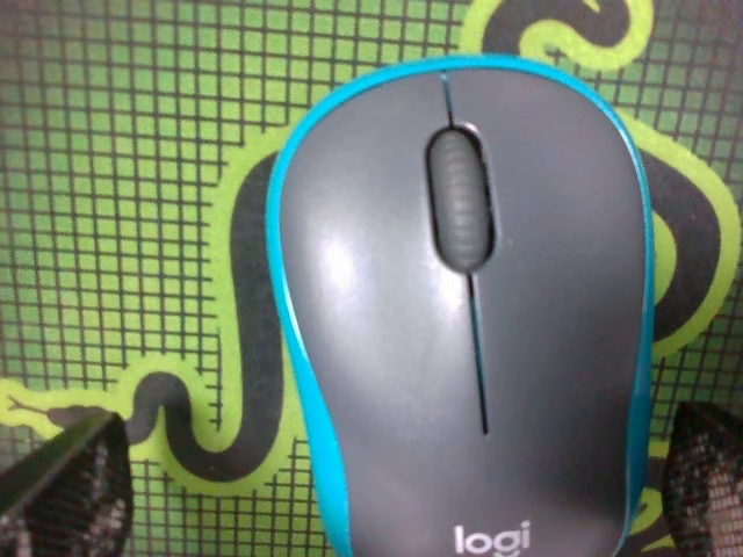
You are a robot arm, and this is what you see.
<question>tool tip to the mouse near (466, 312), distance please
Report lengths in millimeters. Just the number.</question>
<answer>35</answer>
